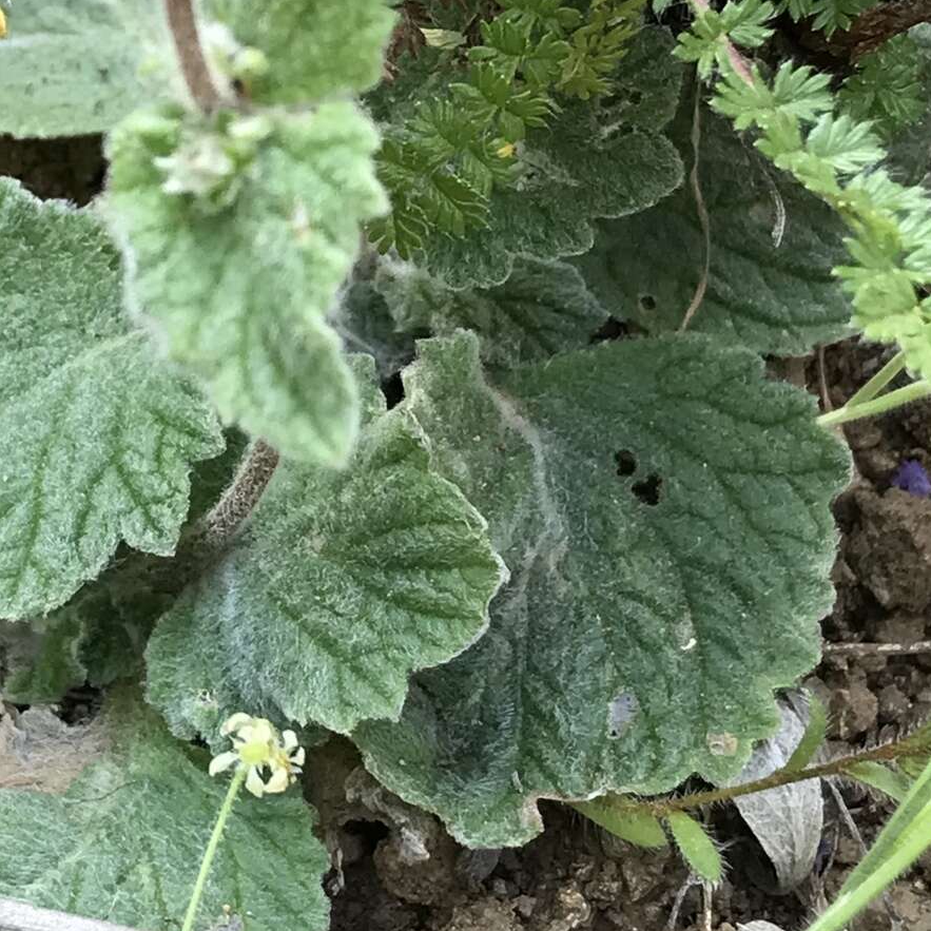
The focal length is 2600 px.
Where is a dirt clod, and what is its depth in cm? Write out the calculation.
Pixel: (900, 547)
Edge pixels: (883, 489), (919, 607)
Apparent size = √((919 − 883)² + (607 − 489)²) = 123 px
Physical size ≈ 1.6 cm
Distance from the camera = focal length × physical size ÷ apparent size = 2600 × 1.6 ÷ 123 = 33.8 cm
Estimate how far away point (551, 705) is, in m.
0.290
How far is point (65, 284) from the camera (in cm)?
28.9
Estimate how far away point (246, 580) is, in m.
0.290
